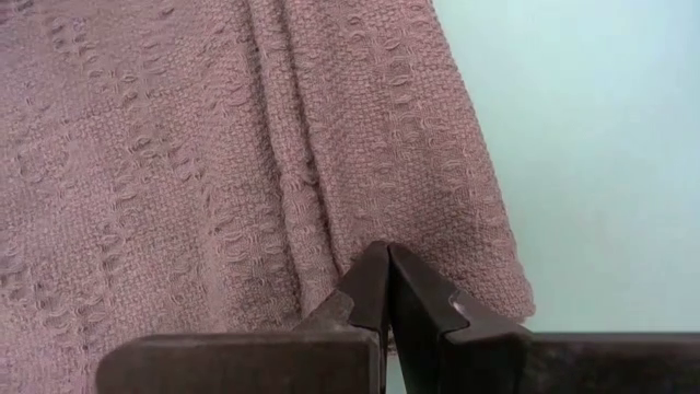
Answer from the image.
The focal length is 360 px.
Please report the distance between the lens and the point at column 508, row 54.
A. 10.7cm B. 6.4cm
A
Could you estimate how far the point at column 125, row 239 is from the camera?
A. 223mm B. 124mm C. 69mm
B
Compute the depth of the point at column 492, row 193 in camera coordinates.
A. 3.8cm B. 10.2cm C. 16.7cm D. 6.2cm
B
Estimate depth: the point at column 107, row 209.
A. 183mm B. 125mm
B
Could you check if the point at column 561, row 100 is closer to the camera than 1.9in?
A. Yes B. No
B
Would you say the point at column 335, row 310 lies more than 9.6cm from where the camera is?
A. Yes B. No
B
